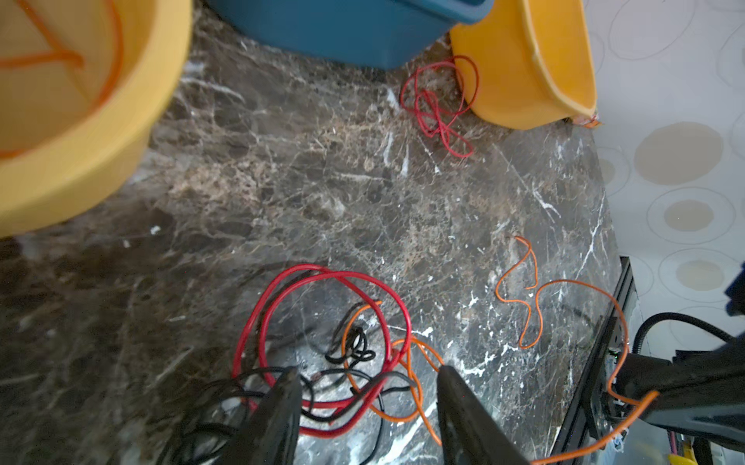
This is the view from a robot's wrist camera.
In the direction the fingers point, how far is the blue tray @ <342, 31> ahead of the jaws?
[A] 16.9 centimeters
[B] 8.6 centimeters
B
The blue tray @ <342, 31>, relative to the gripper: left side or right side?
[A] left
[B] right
A
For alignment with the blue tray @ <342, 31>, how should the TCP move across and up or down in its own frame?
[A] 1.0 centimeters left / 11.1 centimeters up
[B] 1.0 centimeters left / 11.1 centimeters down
A
